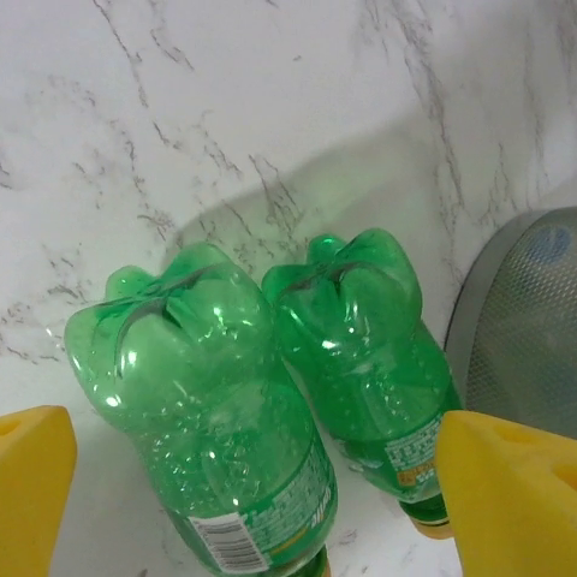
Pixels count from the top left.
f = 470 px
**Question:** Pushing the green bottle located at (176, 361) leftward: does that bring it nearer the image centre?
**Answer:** no

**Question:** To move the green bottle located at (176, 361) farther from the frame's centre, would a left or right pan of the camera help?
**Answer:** right

